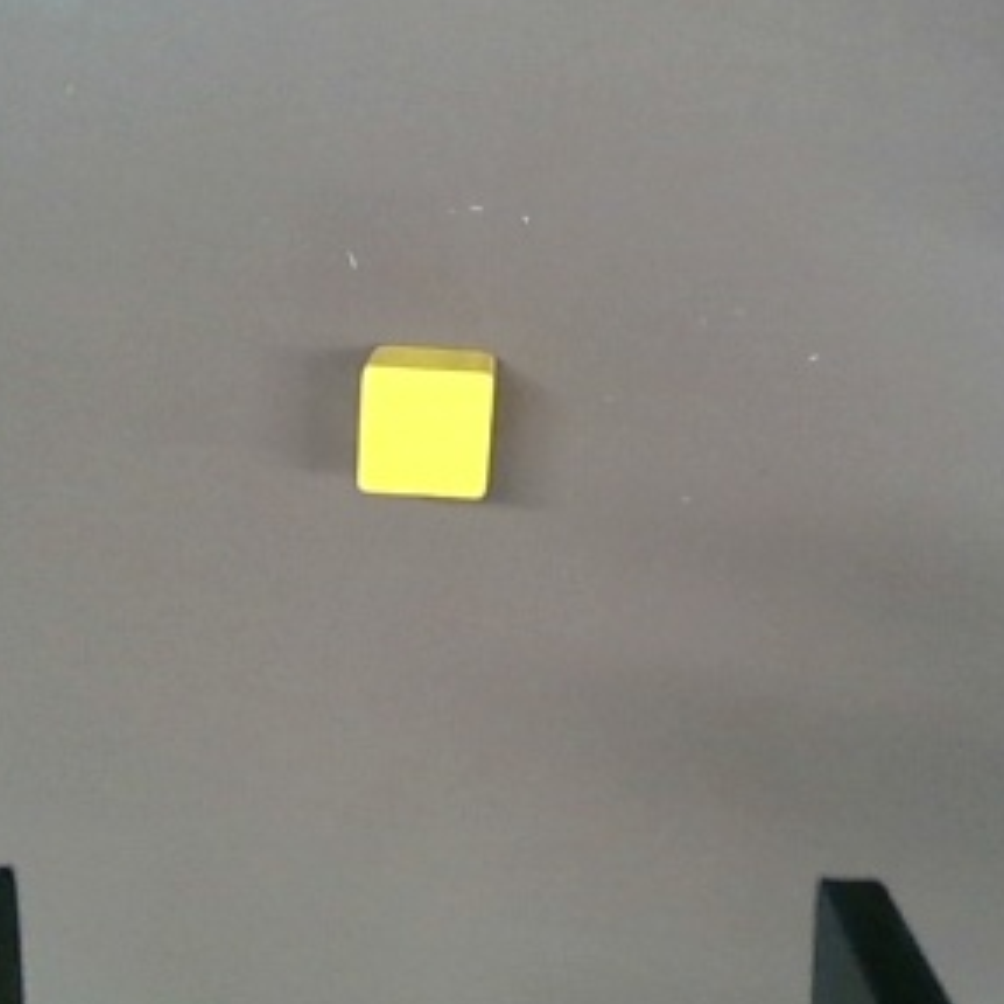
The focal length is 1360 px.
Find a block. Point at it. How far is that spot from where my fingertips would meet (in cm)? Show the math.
Where the fingertips would meet: pixel (430, 911), depth: about 16.4 cm
Block: pixel (428, 397), depth: about 51.2 cm
Ahead = object depth - fingertip depth = 51.2 - 16.4 = 34.8 cm
Right of the fingertips: about -2.4 cm
Down from the fingertips: about -6.8 cm
Distance = sqrt(ahead^2 + right^2 + down^2) = sqrt(34.8^2 + (-2.4)^2 + (-6.8)^2) = 35.5 cm
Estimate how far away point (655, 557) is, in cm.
57.9
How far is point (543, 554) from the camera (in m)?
0.578
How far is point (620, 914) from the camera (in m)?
0.617
